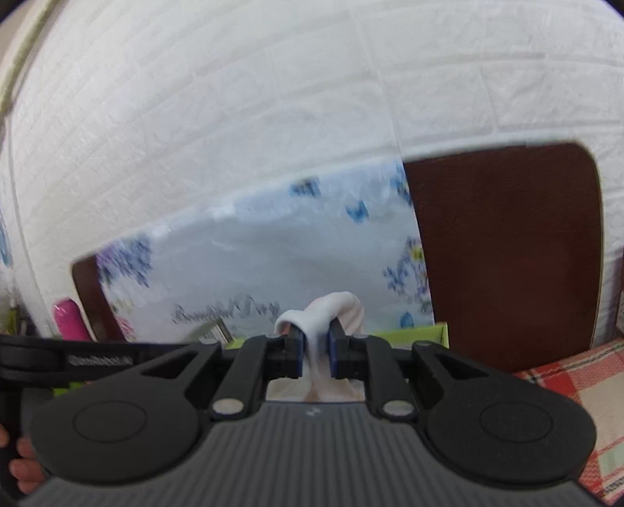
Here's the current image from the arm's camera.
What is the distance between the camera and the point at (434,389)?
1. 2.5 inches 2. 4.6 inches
1.
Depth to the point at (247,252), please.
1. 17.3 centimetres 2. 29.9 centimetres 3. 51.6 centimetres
2.
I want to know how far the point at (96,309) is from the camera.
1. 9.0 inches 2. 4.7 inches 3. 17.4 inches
3.
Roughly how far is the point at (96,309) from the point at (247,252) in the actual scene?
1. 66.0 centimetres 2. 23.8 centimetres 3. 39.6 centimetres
3.
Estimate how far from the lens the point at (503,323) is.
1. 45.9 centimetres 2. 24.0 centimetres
2.
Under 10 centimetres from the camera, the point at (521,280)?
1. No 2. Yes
1.
